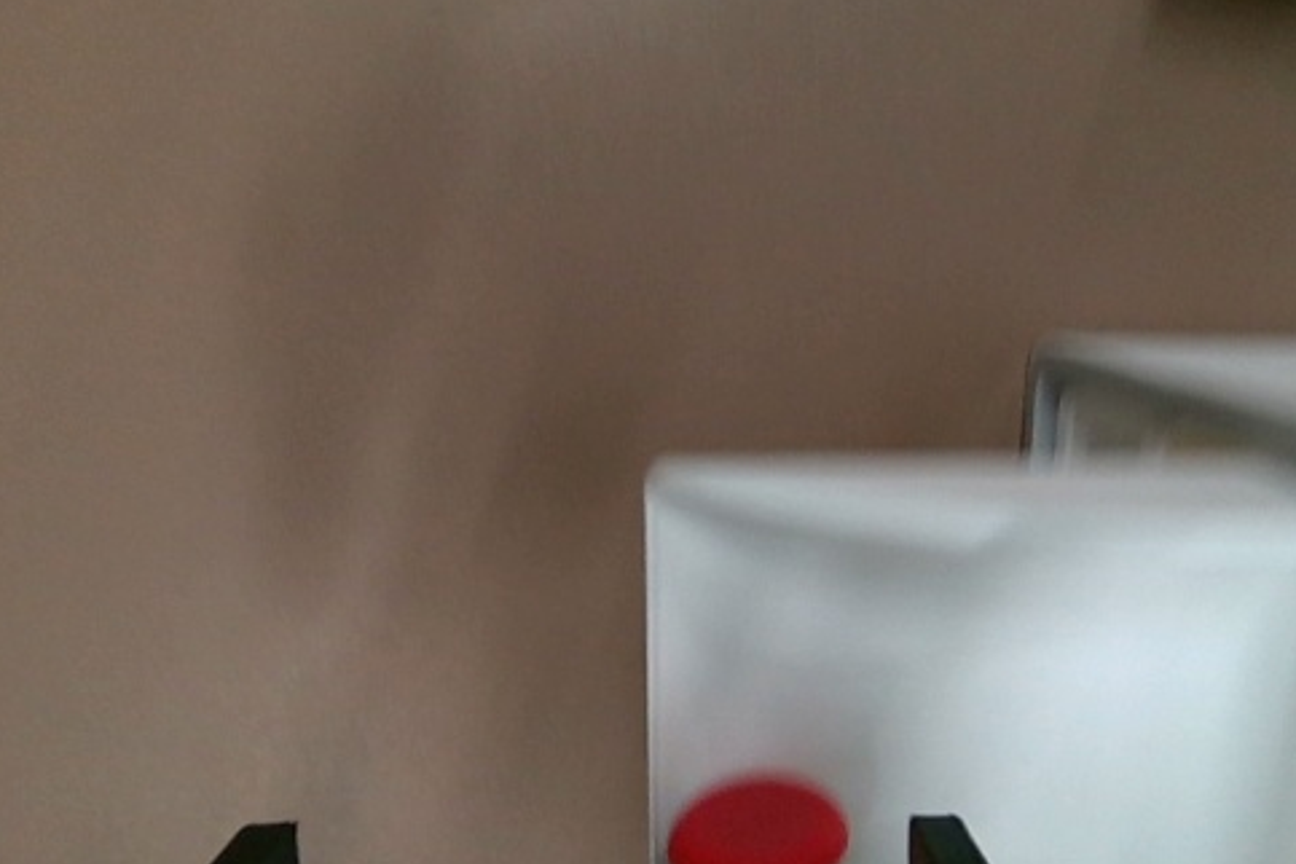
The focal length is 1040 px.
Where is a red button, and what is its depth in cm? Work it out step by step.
Location: (755, 846)
Opposite edges: (666, 841), (849, 841)
Size in pixels = 849 - 666 = 183 px
Real size: about 4.0 cm
Depth = focal length * real size / size in pixels = 1040 * 4.0 / 183 = 22.7 cm
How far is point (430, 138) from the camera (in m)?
0.351
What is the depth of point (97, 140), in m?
0.350
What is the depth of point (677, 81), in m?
0.347
